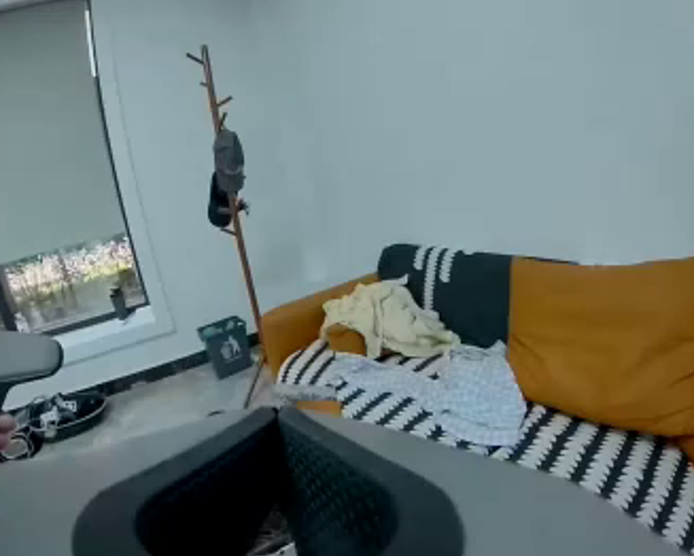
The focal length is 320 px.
Question: Check whether the distance from the camera to point (x=77, y=151) exceeds 280 centimetres. Yes or no?
Answer: no

Question: How far does point (x=200, y=98) sit from point (x=580, y=221)? No need to be exact. Spell it out.
Answer: one hundred eighty-five centimetres

Question: Length of the straight line joining point (x=285, y=51) and point (x=66, y=145)? No need to be exact. Spell it out.
Answer: one hundred thirty-eight centimetres

